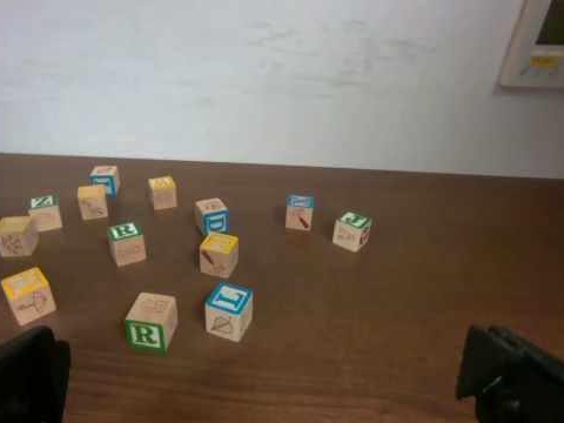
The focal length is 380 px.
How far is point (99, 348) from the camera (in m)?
0.299
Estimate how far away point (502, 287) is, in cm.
37.6
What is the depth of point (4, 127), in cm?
62.1
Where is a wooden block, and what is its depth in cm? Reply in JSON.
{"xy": [27, 289], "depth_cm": 31.1}
